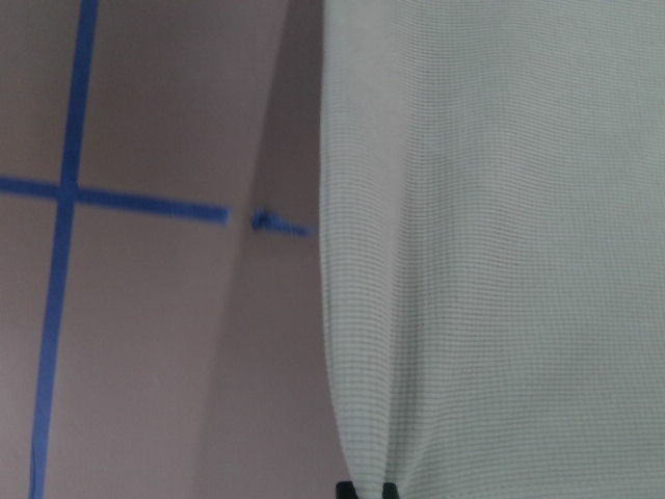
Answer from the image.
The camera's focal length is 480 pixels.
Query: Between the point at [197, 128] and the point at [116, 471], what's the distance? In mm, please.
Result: 218 millimetres
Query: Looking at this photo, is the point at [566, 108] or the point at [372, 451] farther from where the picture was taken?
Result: The point at [566, 108]
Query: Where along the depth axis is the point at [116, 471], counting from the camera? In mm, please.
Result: 303 millimetres
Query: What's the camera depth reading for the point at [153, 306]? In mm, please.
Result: 292 millimetres
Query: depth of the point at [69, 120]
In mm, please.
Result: 277 millimetres
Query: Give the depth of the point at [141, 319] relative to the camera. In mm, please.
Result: 292 millimetres
